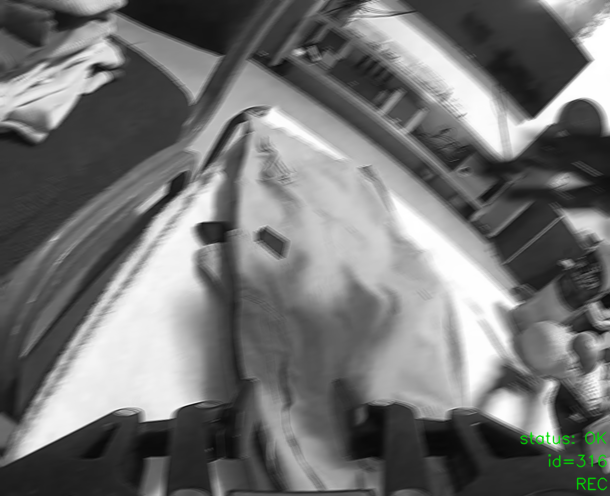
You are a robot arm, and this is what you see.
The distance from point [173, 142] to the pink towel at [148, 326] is 197 millimeters.
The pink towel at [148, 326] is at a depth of 217 millimeters.
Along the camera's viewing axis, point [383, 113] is 2187 millimeters out.
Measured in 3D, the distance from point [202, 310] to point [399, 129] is 2183 millimeters.
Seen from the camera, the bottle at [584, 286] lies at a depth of 546 millimeters.
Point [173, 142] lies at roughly 340 millimeters from the camera.
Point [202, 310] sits 252 millimeters from the camera.
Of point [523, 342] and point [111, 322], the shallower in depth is point [111, 322].
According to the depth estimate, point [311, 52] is 2135 millimeters from the camera.
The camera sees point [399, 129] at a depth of 2187 millimeters.
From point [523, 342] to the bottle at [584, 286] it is 163 millimeters.
